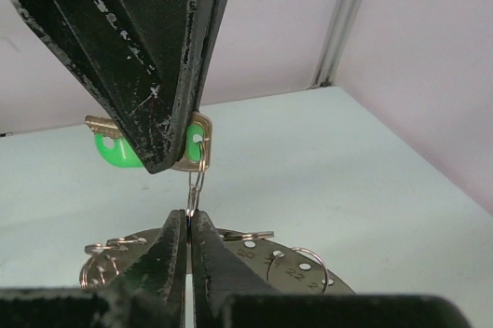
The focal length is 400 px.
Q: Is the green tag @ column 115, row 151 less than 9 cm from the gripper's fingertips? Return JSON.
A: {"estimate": true}
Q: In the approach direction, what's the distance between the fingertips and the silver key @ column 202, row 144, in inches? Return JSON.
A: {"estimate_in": 0.8}
